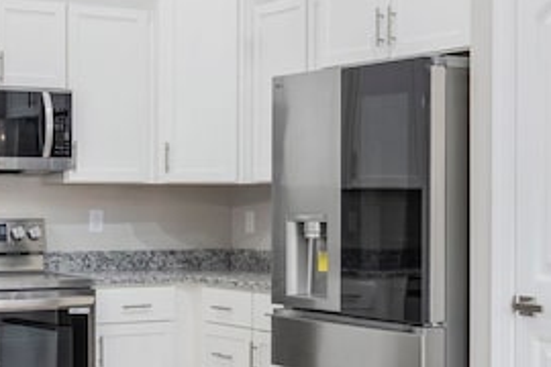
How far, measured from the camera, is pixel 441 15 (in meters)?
4.43

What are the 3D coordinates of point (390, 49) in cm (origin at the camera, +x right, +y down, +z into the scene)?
(45, -52, 466)

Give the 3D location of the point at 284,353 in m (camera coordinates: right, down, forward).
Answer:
(0.04, 0.67, 4.67)

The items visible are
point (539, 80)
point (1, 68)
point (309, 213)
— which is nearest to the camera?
point (539, 80)

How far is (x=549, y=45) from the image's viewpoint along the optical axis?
12.5 feet

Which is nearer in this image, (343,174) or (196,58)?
(343,174)

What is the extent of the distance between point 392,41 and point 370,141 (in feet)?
1.79

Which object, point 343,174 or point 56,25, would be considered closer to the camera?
point 343,174

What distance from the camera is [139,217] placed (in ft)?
21.0

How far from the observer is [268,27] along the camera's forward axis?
229 inches

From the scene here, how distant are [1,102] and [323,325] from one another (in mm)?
2049

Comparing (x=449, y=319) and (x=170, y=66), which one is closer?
(x=449, y=319)

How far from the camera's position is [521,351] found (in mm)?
3891

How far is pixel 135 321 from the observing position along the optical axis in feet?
18.5

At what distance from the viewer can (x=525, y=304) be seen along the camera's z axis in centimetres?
386

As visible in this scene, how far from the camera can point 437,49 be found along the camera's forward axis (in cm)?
442

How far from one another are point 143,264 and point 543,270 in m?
3.00

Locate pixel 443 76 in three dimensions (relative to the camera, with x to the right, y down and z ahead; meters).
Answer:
(0.57, -0.36, 4.09)

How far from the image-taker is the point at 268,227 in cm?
632

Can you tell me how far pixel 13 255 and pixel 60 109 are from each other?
0.82 meters

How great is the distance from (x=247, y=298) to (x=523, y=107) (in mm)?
1955

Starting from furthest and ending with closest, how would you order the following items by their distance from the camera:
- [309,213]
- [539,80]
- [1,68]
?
[1,68] > [309,213] > [539,80]

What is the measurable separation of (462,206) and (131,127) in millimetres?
2323
